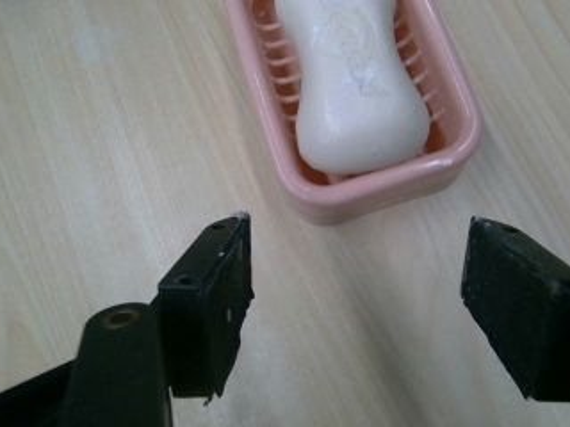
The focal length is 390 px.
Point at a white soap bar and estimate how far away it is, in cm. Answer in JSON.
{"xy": [364, 123], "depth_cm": 13.9}
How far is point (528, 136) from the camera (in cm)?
18.2
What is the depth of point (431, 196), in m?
0.179
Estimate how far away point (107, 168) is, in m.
0.190
